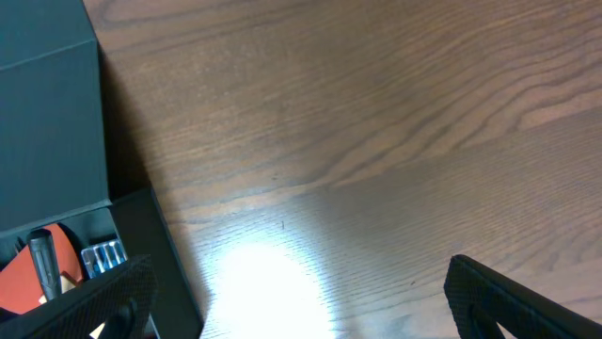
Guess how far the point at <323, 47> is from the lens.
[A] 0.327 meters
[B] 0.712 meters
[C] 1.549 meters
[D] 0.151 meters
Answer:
[A] 0.327 meters
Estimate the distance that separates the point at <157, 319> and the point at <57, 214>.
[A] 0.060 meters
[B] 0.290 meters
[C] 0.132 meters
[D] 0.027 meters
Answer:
[C] 0.132 meters
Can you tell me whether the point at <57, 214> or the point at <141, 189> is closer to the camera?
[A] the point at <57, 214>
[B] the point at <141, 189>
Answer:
[A] the point at <57, 214>
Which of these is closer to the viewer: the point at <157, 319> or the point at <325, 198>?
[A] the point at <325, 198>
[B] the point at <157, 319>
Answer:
[B] the point at <157, 319>
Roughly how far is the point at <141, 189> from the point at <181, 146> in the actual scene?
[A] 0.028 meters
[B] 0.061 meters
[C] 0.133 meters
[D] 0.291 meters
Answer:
[B] 0.061 meters
